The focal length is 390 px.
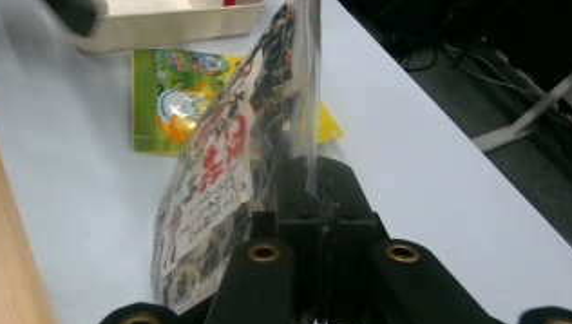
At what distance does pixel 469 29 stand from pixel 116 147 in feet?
6.600

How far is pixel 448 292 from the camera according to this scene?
6.4 cm

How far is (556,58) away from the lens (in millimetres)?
1895

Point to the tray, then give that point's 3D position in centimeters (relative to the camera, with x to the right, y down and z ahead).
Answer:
(169,15), at (-12.0, -15.1, 40.3)

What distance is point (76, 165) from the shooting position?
1.057 feet

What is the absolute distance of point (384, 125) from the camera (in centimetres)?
48.3

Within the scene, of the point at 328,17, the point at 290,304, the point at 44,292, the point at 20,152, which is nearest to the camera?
the point at 290,304

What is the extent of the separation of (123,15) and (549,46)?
82.57 inches

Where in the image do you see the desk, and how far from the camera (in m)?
[60, 181], 0.309 m

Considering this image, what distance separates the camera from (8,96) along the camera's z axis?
1.113 feet

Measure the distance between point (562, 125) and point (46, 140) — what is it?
7.216 ft

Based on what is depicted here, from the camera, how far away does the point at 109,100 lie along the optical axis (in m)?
0.372

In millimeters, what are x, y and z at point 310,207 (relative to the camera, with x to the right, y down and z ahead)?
(5, 10, 88)

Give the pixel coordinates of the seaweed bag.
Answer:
(236, 165)

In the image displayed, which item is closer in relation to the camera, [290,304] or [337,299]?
[290,304]

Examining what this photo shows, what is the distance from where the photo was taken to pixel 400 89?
540 millimetres

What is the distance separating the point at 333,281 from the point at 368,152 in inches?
14.72

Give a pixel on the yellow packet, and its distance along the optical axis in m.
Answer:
[178,96], 0.375 m

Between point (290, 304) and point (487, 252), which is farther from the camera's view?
point (487, 252)

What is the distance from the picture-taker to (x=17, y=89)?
13.63 inches

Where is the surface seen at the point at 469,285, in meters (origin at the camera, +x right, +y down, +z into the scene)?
(0.176, 0.118, 0.379)
